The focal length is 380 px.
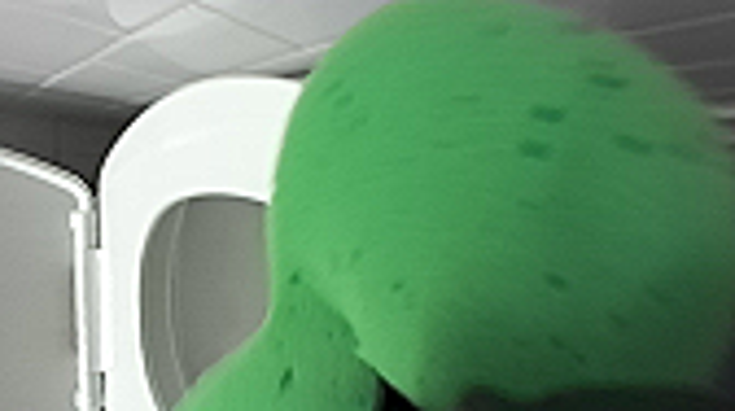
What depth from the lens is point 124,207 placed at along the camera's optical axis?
0.369 m

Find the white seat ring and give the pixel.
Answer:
(142, 207)

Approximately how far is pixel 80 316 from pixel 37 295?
0.149ft

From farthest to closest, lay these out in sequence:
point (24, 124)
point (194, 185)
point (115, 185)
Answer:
point (24, 124)
point (115, 185)
point (194, 185)

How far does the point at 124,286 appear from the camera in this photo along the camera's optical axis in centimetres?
37.6

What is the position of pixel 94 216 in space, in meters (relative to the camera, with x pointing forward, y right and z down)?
(0.405, -0.280, 0.008)

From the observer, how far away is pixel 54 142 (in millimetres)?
647

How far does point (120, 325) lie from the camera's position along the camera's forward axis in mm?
378

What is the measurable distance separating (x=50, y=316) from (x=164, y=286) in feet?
0.371

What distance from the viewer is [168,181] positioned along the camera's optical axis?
1.050ft

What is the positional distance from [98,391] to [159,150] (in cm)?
26.7

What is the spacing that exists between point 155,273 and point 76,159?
1.412 feet

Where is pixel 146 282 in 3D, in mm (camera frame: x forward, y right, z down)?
(380, -210, 73)

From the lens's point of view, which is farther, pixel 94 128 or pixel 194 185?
pixel 94 128

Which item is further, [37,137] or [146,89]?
[37,137]

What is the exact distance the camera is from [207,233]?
0.423m

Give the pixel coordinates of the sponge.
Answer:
[492, 198]

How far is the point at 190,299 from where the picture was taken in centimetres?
42.6

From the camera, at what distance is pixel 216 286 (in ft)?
1.452
